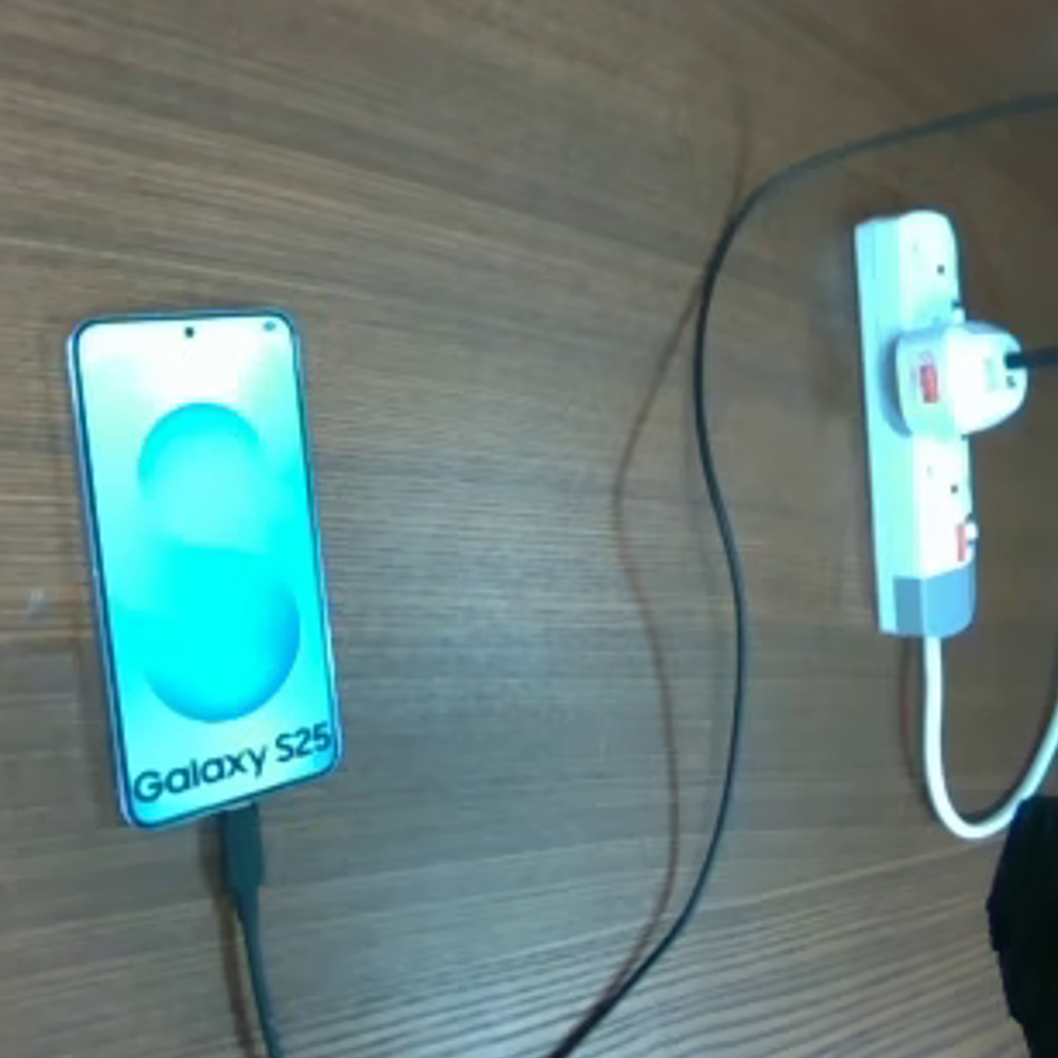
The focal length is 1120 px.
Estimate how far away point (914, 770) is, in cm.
57.2
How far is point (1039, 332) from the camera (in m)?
0.659
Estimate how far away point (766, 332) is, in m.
0.504
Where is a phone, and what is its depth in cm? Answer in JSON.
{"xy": [194, 456], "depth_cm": 32.9}
